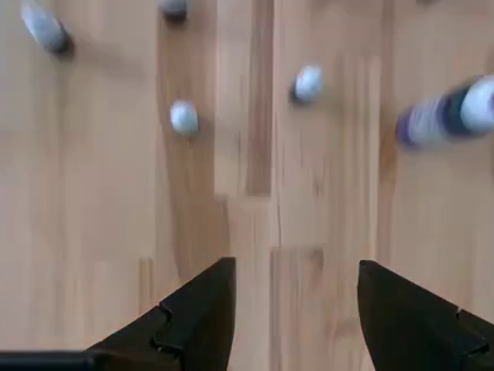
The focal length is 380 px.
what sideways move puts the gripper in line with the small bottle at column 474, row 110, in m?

0.110 to the right

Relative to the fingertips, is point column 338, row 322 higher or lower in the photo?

lower

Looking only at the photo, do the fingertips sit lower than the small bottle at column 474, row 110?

yes

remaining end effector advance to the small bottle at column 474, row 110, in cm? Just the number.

13.2

